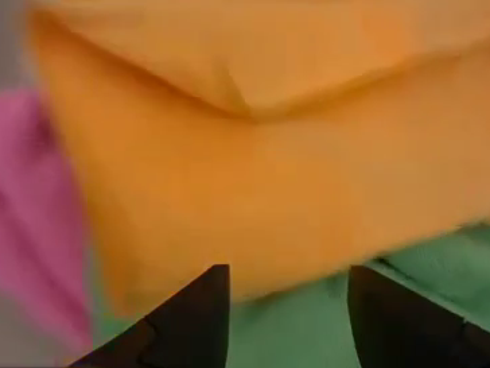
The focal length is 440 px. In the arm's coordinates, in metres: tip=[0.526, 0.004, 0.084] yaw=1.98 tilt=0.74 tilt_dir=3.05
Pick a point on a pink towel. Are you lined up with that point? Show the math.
Pink towel: pixel (7, 210)
Going straight down, the gripper lands at: (243, 302)
Error right in the image ≈ -0.075 m
Error up in the image ≈ 0.029 m
Image right, in the arm's axes = (cos(yaw), sin(yaw)) = (cos(1.98), sin(1.98)) = (-0.398, 0.917)
Image up, in the arm's axes = (-sin(yaw), cos(yaw)) = (-0.917, -0.398)
Move = error right · image right + error up · image up = -0.075 · (-0.398, 0.917) + 0.029 · (-0.917, -0.398) = (0.003, -0.080) m
New position = tip + move = (0.526, 0.004) + (0.003, -0.080) = (0.529, -0.076) m
Distance to move = √(0.003² + (-0.080)²) = 0.080 m
Lined up (within 0.02 m)? 0.080 ≥ 0.02, so no
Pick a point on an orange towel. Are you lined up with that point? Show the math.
Orange towel: pixel (312, 113)
Going straight down, the gripper lands at: (243, 302)
Error right in the image ≈ 0.035 m
Error up in the image ≈ 0.082 m
Image right, in the arm's axes = (cos(yaw), sin(yaw)) = (cos(1.98), sin(1.98)) = (-0.398, 0.917)
Image up, in the arm's axes = (-sin(yaw), cos(yaw)) = (-0.917, -0.398)
Move = error right · image right + error up · image up = 0.035 · (-0.398, 0.917) + 0.082 · (-0.917, -0.398) = (-0.089, -0.001) m
New position = tip + move = (0.526, 0.004) + (-0.089, -0.001) = (0.437, 0.003) m
Distance to move = √((-0.089)² + (-0.001)²) = 0.089 m
Lined up (within 0.02 m)? 0.089 ≥ 0.02, so no
